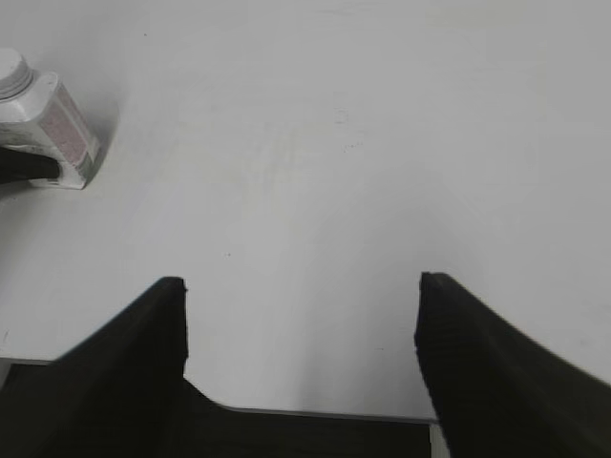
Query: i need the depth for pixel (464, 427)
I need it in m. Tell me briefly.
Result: Around 0.094 m.
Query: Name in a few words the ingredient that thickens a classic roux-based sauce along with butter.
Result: Wheat flour
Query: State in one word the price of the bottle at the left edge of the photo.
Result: Unknown
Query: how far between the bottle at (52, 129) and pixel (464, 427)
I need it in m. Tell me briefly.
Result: The distance is about 0.395 m.
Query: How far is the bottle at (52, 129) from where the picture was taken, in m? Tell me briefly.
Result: Approximately 0.387 m.
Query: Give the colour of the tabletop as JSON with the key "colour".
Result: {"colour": "white"}
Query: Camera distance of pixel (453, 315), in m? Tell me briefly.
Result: 0.096 m from the camera.
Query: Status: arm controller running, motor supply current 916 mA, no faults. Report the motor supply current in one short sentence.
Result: The motor supply current is 916 mA.
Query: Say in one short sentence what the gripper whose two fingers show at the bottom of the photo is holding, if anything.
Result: The gripper isn't holding anything.
